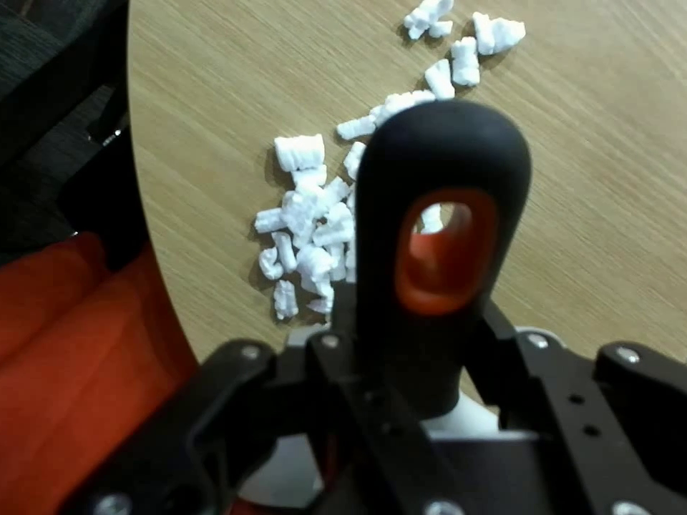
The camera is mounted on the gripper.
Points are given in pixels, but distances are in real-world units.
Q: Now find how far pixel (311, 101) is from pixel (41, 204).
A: 92.7 cm
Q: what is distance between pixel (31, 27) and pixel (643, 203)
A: 111.9 cm
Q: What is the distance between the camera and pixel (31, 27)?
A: 100.9 cm
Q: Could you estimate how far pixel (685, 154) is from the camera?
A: 39.9 cm
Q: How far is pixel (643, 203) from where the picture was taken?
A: 40.4 cm
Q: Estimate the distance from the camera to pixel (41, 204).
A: 105.7 cm
